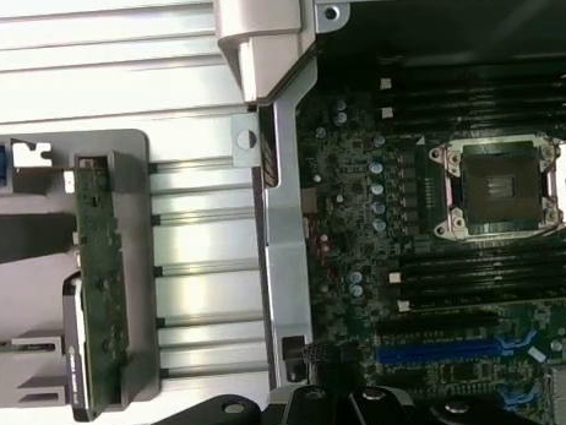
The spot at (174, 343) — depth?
Around 37.6 centimetres.
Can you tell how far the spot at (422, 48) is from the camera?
It's 29.9 centimetres away.
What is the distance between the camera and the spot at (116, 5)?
Its depth is about 37.2 centimetres.
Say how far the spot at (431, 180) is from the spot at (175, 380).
roughly 24.7 centimetres
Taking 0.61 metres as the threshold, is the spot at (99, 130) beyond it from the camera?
no
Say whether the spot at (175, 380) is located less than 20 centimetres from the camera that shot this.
no
